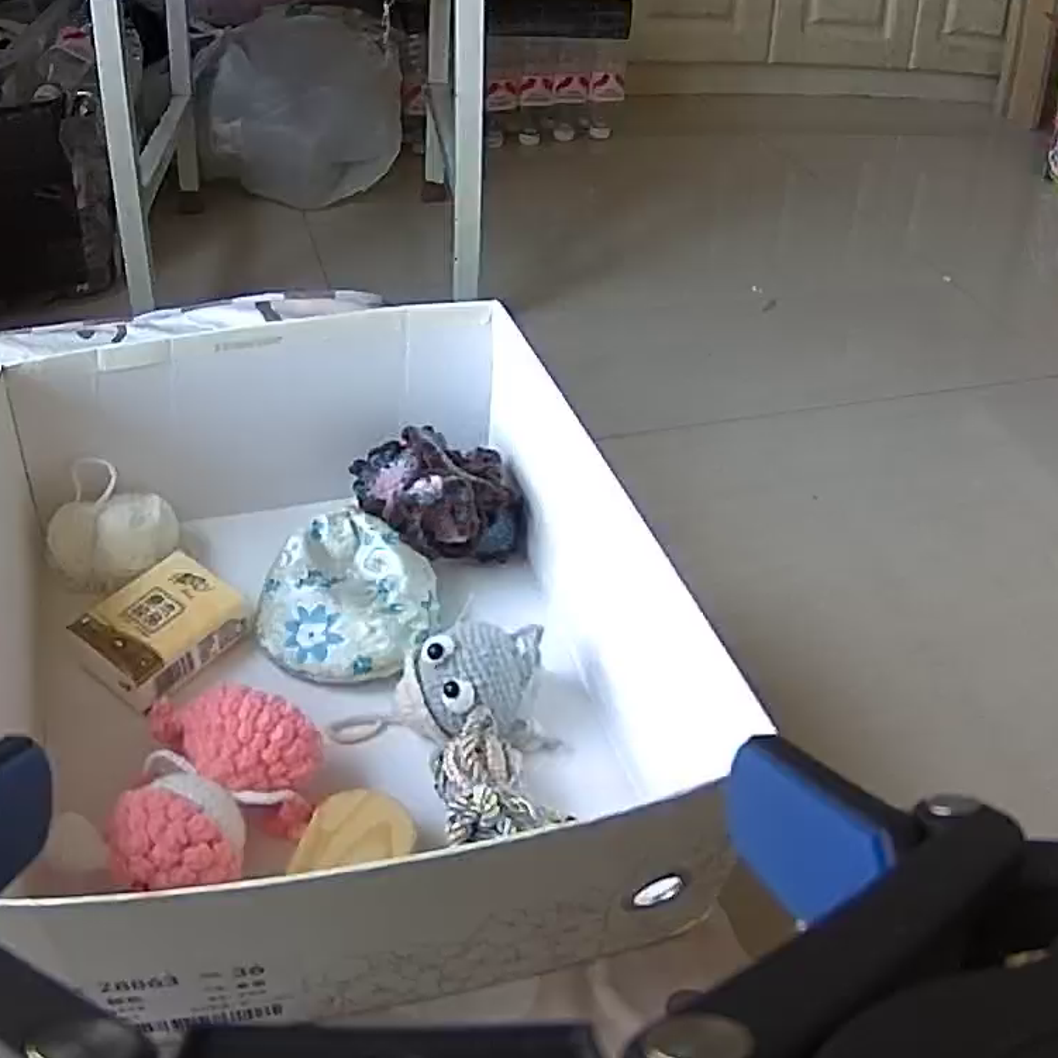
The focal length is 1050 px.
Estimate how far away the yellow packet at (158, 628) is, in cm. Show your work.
Actual span ~ 7.8 cm
Edge pixels: (95, 675), (224, 580)
Span in the image = sqrt((224 - 95)**2 + (675 - 580)**2) = 160 px
Depth = focal length * actual span / span in the image = 1050 * 7.8 / 160 = 51.2 cm
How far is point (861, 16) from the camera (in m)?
1.738
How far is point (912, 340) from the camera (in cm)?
108.8
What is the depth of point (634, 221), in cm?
132.4
